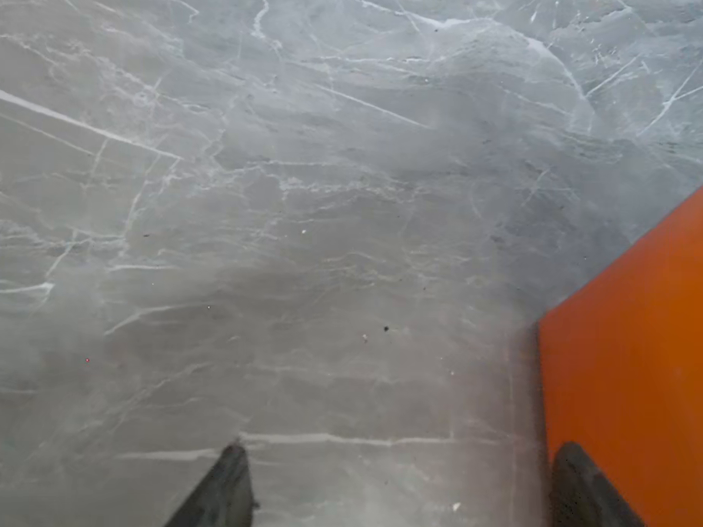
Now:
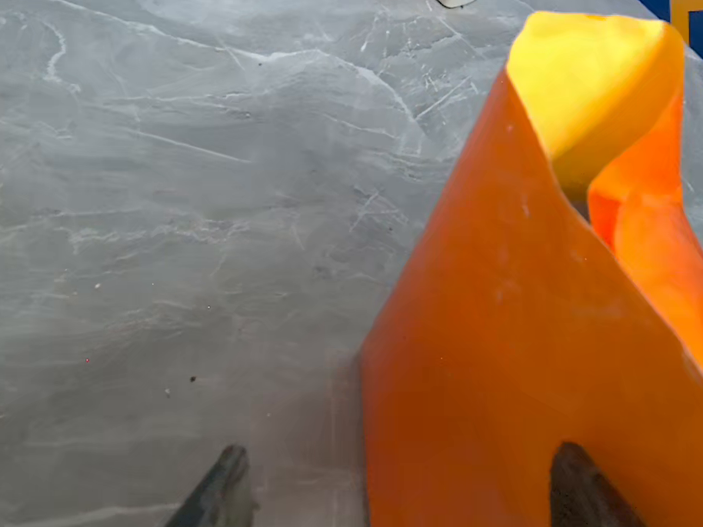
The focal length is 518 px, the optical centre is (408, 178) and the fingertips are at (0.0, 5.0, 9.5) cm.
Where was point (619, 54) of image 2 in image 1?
out of view
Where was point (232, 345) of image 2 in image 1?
[418, 302]
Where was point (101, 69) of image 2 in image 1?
[298, 28]
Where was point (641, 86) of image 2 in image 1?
out of view
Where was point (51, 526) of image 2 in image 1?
[275, 440]
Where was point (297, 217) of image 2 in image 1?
[473, 185]
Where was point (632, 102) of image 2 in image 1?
out of view
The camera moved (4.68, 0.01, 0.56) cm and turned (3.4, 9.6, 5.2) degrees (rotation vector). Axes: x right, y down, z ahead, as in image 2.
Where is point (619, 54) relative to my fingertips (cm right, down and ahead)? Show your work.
Same point in image 1: out of view, so can't triangulate
Depth by eye ≈ 12.8 cm
Right of the camera ≈ 5.2 cm
Down from the camera ≈ -2.9 cm
Offset = (right, down, depth) - fingertips = (5.2, -2.9, 12.8) - (0.0, 5.0, 9.5) = (5.2, -7.9, 3.3) cm
Between the fingers? no
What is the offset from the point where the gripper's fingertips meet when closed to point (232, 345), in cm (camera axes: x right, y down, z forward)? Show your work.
Same point in image 1: (418, 302)
Lens distortion: small
Corrected for the turn = (418, 302) rotated by (-3.4, -9.6, -5.2) degrees = (343, 339)
Parallax in x = 343 - 232 = 111 px
Pixels from centre = 343 - 408 = -65 px
Depth = (focal length * move right - pixels from centre * move ahead) / parallax = (518 * 4.68 - (-65) * 0.56) / 111 = (2424.24 - (-36.4)) / 111 = 2460.64 / 111 = 22.2 cm
Right of the camera ≈ -7.5 cm
Down from the camera ≈ 6.7 cm
Offset = (right, down, depth) - fingertips = (-7.5, 6.7, 22.2) - (0.0, 5.0, 9.5) = (-7.5, 1.7, 12.7) cm
Between the fingers? no
